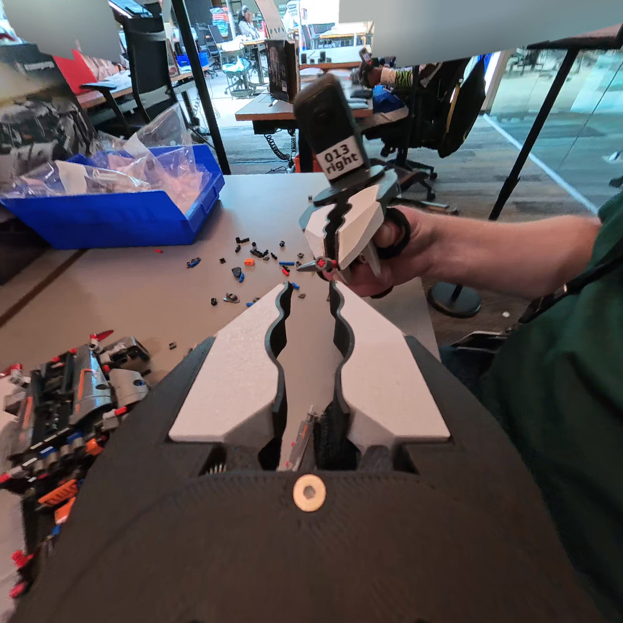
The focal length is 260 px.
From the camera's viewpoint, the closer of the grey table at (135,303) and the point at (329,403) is the point at (329,403).
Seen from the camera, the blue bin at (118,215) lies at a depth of 42 centimeters.
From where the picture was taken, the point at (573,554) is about 17 centimeters away.
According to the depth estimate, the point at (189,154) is 49 centimeters from the camera.
